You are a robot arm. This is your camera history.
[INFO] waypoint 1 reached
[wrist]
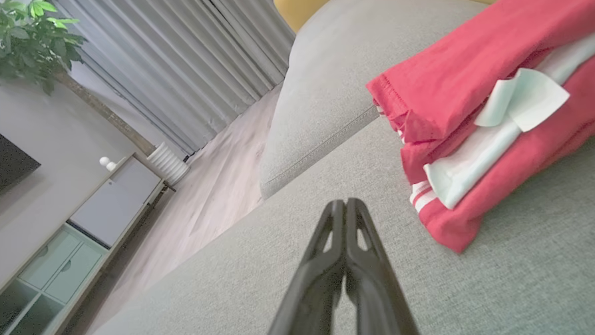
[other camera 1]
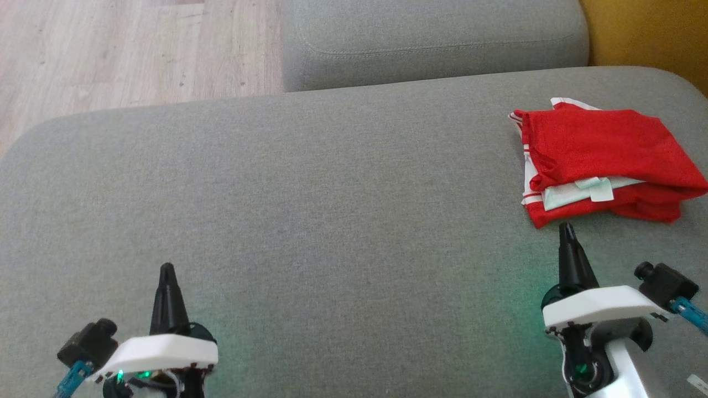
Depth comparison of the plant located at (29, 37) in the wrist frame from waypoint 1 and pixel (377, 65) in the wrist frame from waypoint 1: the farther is the plant located at (29, 37) in the wrist frame from waypoint 1.
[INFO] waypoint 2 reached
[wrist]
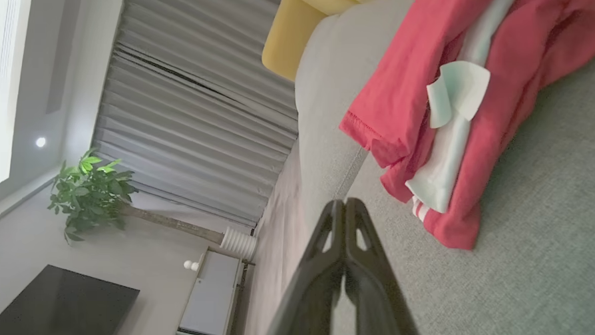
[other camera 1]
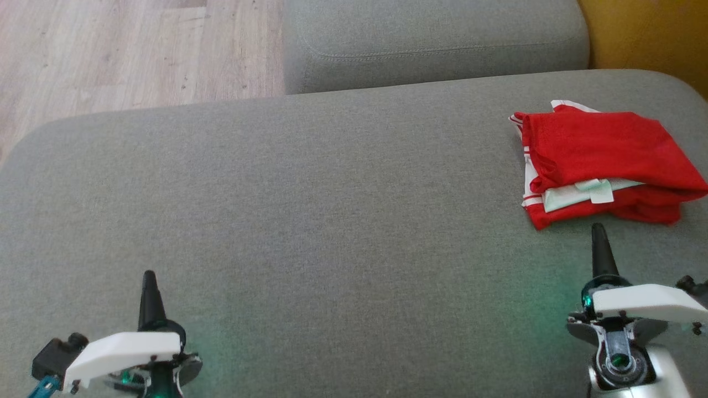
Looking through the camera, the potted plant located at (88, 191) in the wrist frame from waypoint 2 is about 3.19 m away.
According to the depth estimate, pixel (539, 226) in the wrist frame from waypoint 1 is 0.15 m from the camera.
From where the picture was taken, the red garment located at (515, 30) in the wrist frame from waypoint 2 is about 0.14 m away.
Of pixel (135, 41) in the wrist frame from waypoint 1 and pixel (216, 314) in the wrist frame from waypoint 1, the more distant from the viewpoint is pixel (135, 41) in the wrist frame from waypoint 1.
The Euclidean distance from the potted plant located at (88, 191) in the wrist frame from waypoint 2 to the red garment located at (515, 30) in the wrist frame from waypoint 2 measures 3.64 m.
